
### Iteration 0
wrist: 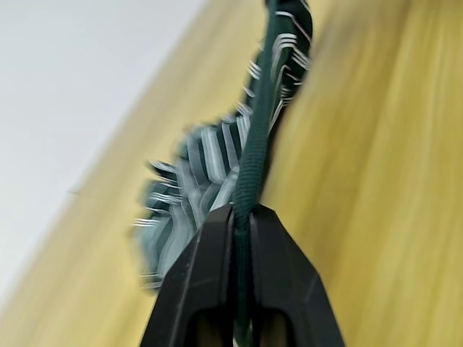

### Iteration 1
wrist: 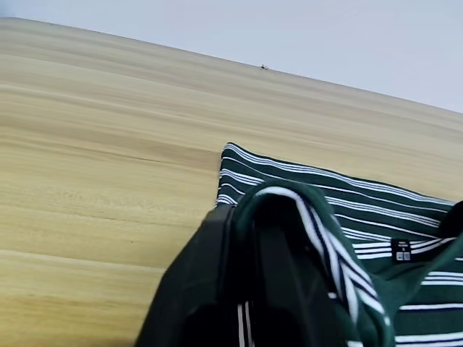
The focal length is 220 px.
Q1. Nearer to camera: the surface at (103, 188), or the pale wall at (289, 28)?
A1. The surface at (103, 188)

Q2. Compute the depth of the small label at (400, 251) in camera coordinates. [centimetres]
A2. 16.4 centimeters

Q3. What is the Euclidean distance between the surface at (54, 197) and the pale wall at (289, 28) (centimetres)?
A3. 65.1 centimeters

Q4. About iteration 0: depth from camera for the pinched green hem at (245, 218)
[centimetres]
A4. 7.9 centimeters

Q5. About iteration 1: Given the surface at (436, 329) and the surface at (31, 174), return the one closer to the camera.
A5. The surface at (436, 329)

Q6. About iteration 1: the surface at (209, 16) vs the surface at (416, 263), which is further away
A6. The surface at (209, 16)

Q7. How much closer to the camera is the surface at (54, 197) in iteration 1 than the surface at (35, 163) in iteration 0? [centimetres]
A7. 42.9 centimeters

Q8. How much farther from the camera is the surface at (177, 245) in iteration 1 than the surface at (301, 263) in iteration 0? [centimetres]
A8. 7.1 centimeters

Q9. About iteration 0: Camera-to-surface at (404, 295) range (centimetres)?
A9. 13.2 centimeters

